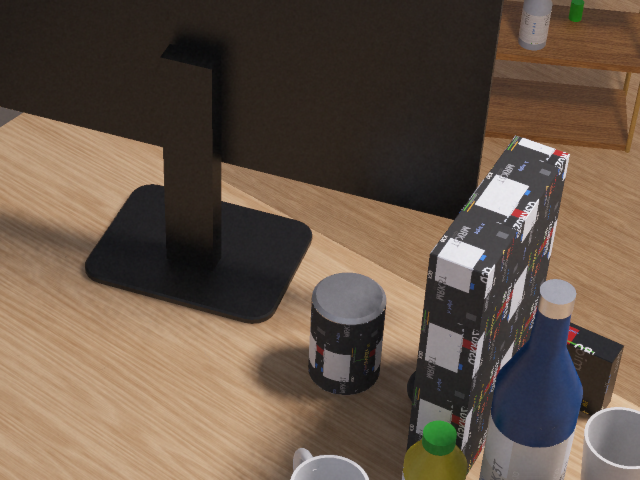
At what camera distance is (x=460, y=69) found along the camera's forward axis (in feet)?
4.82

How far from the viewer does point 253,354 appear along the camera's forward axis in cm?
163.6

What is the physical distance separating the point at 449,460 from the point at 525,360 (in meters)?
0.13

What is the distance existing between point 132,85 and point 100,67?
0.123 feet

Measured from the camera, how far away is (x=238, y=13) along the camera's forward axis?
4.962 ft

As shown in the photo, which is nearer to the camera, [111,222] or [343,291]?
[343,291]

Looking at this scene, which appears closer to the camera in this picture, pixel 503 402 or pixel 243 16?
pixel 503 402

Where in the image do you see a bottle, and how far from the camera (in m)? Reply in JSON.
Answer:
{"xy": [536, 398], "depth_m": 1.330}

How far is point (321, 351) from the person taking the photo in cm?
156.4

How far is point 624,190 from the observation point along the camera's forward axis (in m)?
3.23

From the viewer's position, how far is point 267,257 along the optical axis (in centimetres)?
173.3

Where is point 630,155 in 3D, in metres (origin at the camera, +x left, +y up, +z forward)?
(-0.657, 0.179, 3.318)

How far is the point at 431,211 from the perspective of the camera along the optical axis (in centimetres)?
159.1

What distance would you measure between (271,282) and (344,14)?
0.35m

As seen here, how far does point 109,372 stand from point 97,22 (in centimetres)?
35.6

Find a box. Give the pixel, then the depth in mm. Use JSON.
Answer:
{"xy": [485, 291], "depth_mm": 1323}

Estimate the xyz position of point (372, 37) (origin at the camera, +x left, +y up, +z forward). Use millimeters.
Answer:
(-49, 191, 1479)

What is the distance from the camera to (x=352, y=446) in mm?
1548

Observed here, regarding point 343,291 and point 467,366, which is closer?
point 467,366
